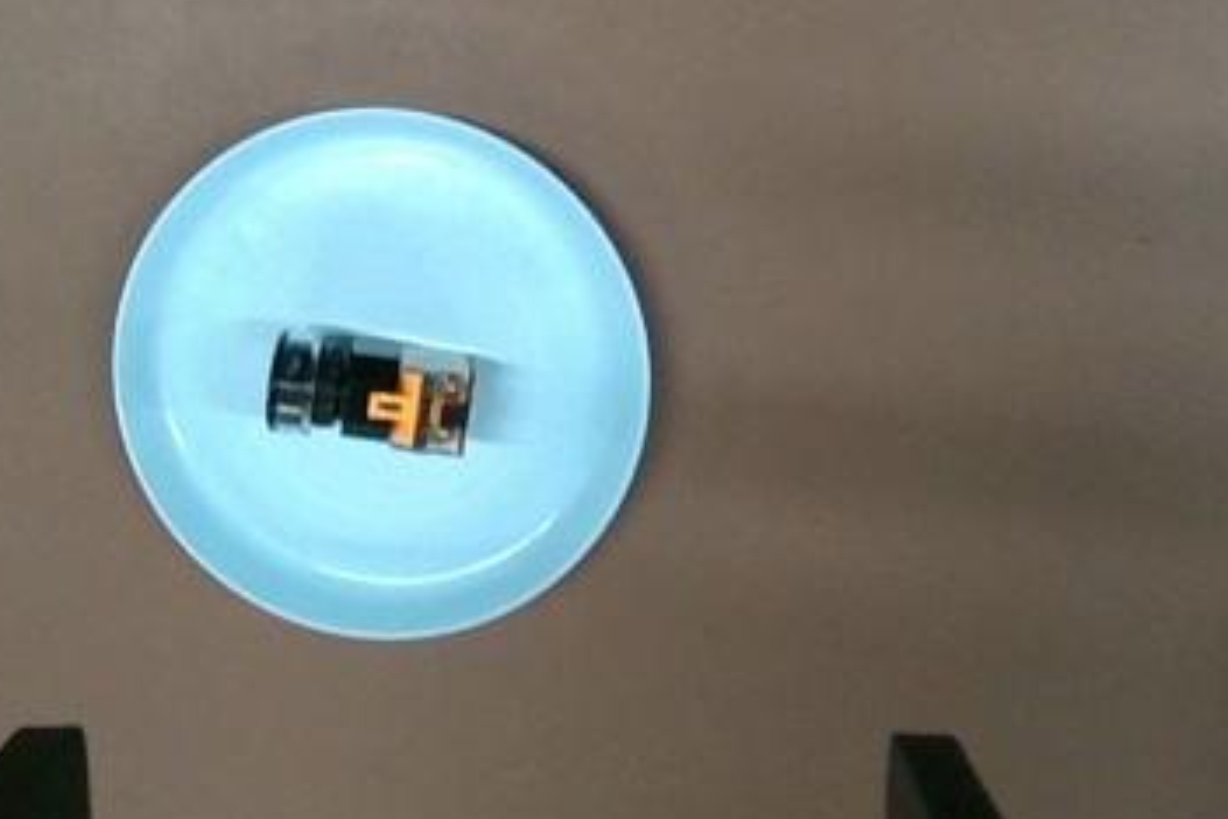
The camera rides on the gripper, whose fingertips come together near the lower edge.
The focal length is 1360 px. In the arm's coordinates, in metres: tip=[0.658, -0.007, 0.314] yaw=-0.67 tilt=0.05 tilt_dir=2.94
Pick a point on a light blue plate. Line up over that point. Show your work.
Light blue plate: at (397, 225)
Spot straight below the gripper: (589, 374)
Gap right in the picture: about -0.066 m
Gap up in the picture: about 0.052 m
Picture right, in the arm's axes = (cos(yaw), sin(yaw)) = (cos(-0.67), sin(-0.67)) = (0.784, -0.621)
Picture up, in the arm's axes = (-sin(yaw), cos(yaw)) = (0.621, 0.784)
Move = gap right * picture right + gap up * picture up = -0.066 * (0.784, -0.621) + 0.052 * (0.621, 0.784) = (-0.019, 0.082) m
New position = tip + move = (0.658, -0.007) + (-0.019, 0.082) = (0.639, 0.075) m
Distance to move = sqrt((-0.019)^2 + 0.082^2) = 0.084 m
Lined up already (within 0.02 m)? 0.084 >= 0.02, so no
